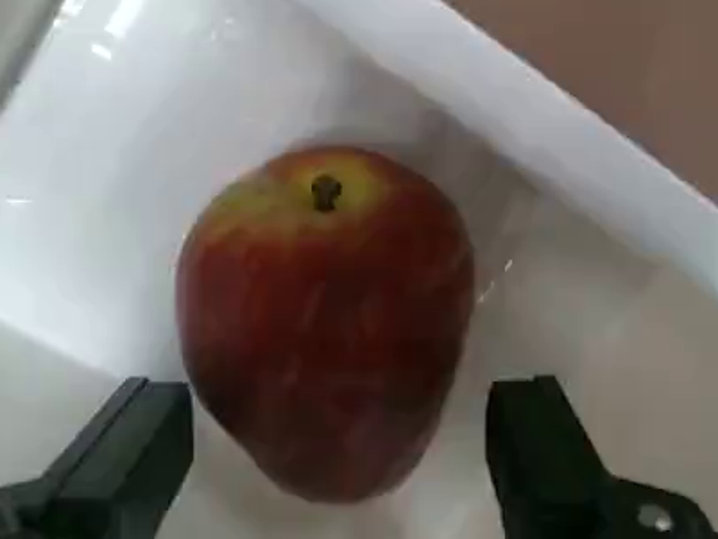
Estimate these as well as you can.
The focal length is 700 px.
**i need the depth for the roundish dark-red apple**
0.140 metres

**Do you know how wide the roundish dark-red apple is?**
0.068 metres

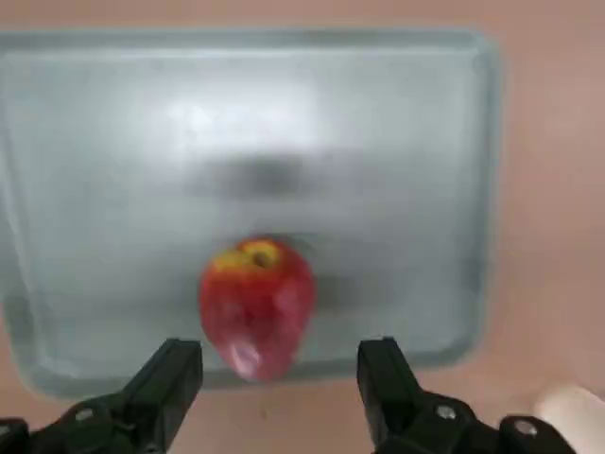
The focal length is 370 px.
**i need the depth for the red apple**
0.206 metres

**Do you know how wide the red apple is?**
0.068 metres

